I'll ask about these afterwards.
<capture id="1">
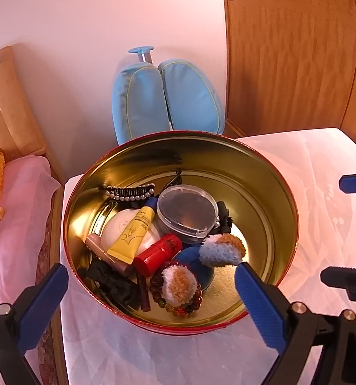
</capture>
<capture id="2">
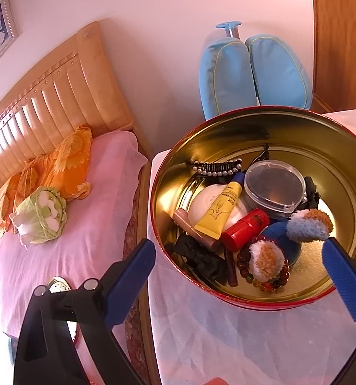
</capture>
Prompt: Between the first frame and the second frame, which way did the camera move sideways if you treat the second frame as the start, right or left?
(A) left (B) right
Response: (B) right

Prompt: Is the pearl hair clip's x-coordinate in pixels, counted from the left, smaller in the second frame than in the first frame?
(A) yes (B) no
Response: (B) no

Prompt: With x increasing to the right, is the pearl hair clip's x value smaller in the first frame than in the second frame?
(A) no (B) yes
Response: (B) yes

